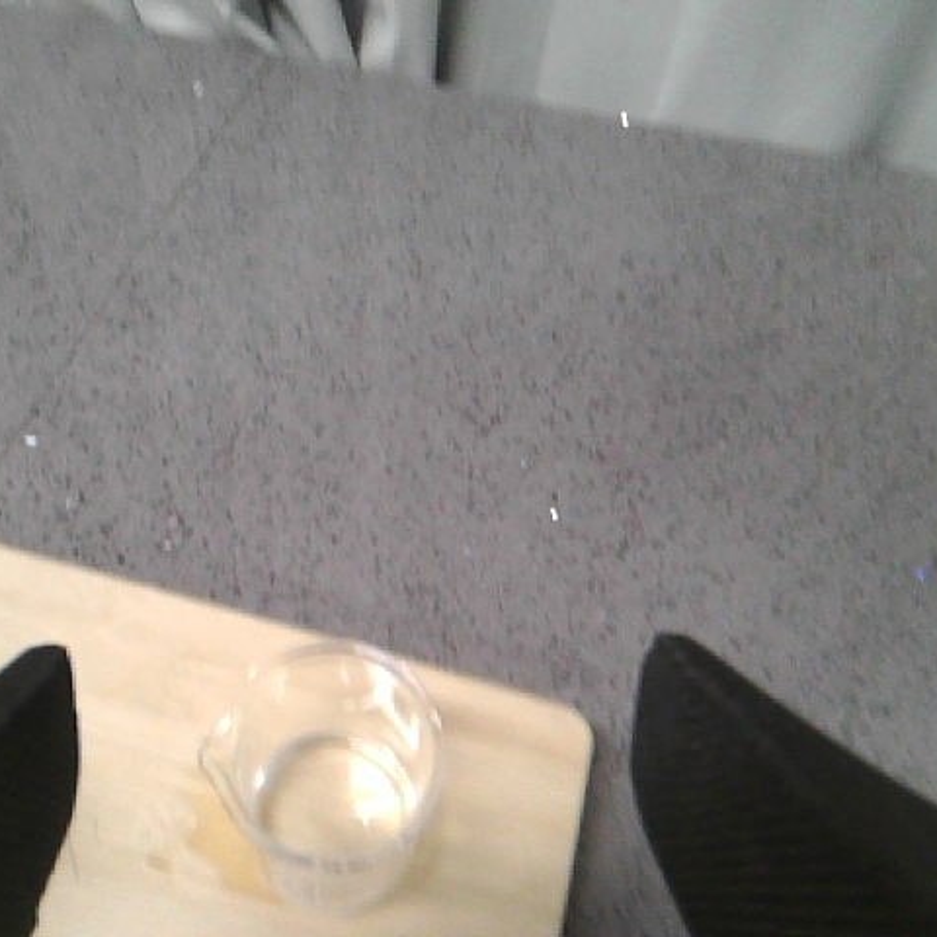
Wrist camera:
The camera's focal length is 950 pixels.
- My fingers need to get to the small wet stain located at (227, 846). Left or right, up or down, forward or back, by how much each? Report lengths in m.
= 0.035 left, 0.109 down and 0.094 forward
